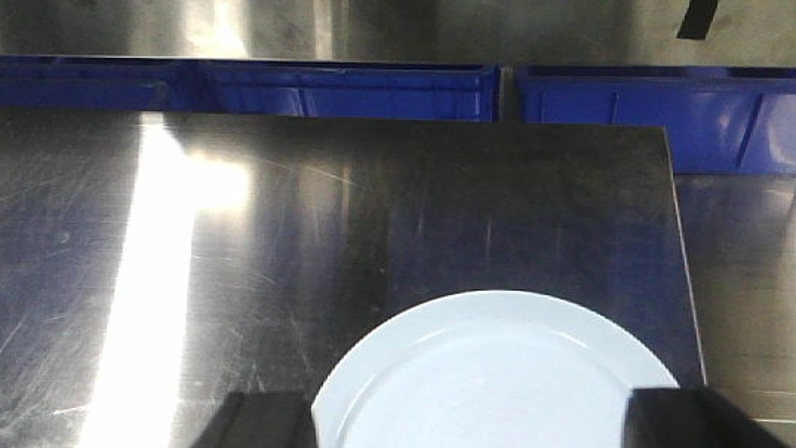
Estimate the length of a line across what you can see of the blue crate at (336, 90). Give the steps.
True span ≈ 38.1 cm
Edges: (210, 88), (495, 94)
Span in pixels = √((495 - 210)² + (94 - 88)²) = 285 px
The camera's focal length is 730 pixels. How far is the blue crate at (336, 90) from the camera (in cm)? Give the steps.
Distance = focal length × true span / span in pixels = 730 × 38.1 / 285 = 97.6 cm
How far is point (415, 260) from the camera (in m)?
0.44
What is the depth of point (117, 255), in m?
0.45
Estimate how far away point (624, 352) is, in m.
0.37
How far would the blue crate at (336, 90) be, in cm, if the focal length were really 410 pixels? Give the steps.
Distance = focal length × true span / span in pixels = 410 × 38.1 / 285 = 54.8 cm
